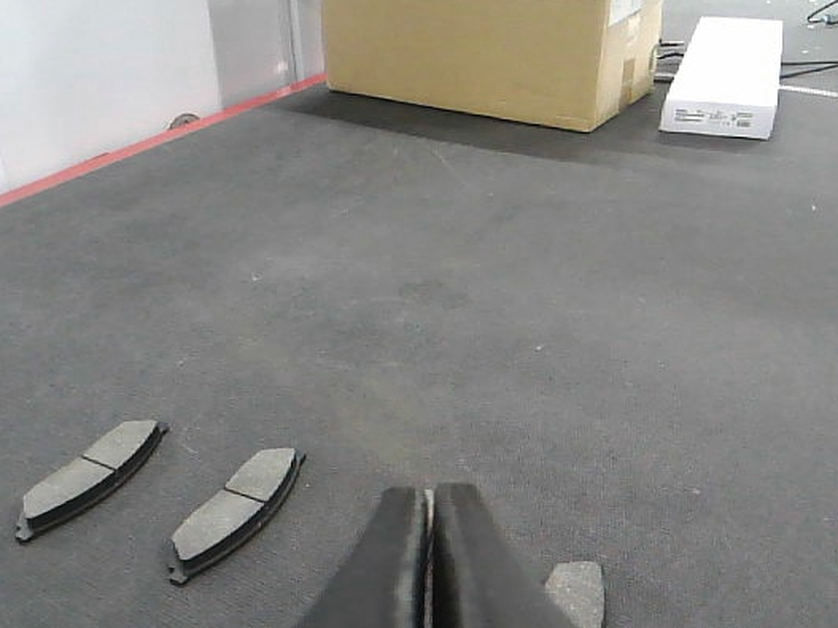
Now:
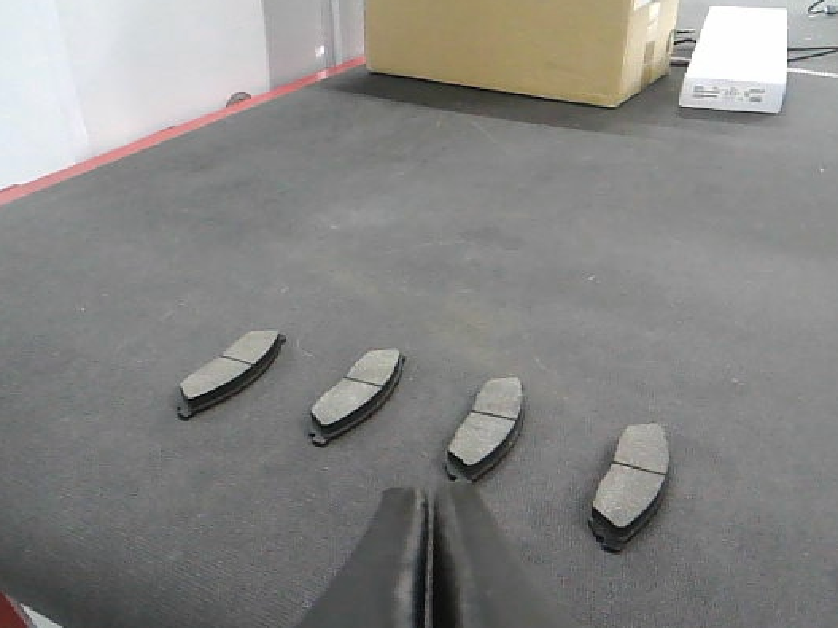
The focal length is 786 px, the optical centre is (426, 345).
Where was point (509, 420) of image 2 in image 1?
hidden
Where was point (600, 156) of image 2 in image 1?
[567, 191]
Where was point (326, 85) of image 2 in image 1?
[281, 104]
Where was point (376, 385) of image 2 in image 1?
[258, 500]
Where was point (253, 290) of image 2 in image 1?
[146, 361]
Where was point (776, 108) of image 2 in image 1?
[766, 134]
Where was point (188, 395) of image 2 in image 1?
[28, 512]
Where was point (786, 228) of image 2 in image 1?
[769, 282]
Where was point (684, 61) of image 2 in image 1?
[669, 77]
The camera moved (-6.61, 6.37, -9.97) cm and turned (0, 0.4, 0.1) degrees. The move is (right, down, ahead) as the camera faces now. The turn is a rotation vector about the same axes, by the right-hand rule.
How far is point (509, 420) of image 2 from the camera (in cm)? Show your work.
In image 1: hidden, so can't triangulate
Depth ≈ 53.1 cm
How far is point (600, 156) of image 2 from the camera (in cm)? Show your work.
In image 1: (567, 191)
Lens distortion: small
Without the rotation = (567, 191) rotated by (0, -0.4, -0.1) degrees = (561, 191)
Shift in x = 561 - 600 = -39 px
Pixels from centre = 561 - 426 = 135 px
Depth = (focal length · move right - pixels from centre · move ahead) / shift = (786 · (-6.61) - 135 · (-9.97)) / (-39) = (-5195.46 - (-1345.95)) / (-39) = -3849.51 / (-39) = 98.7 cm
